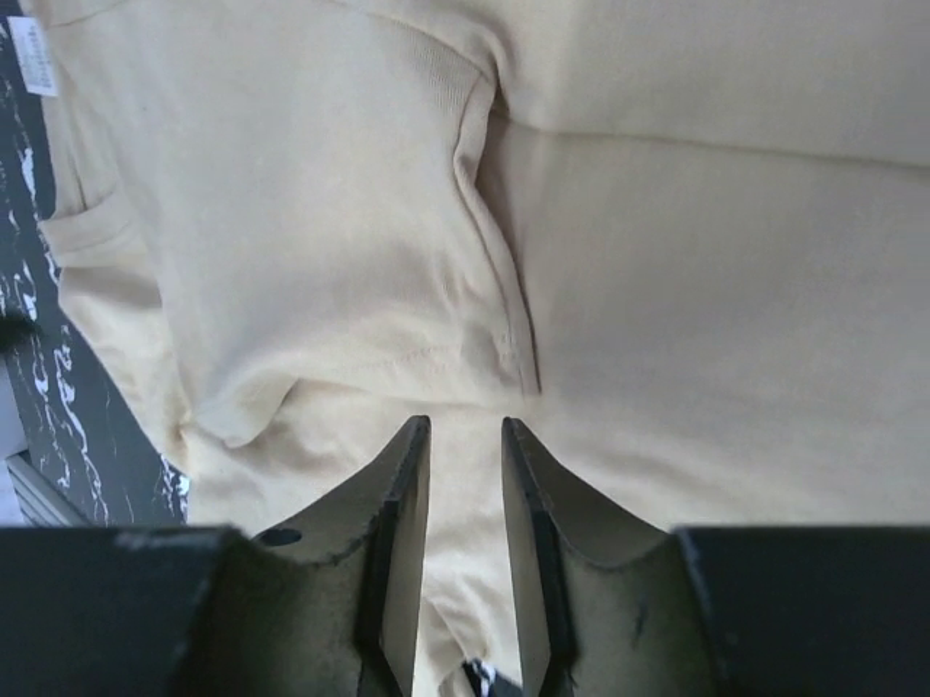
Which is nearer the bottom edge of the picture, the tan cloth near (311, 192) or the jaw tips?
the jaw tips
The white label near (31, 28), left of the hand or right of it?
left
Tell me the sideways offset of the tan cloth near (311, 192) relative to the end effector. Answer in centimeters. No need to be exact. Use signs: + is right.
-5
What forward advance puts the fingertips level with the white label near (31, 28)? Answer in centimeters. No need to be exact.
20
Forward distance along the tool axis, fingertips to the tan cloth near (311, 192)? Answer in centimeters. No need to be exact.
8
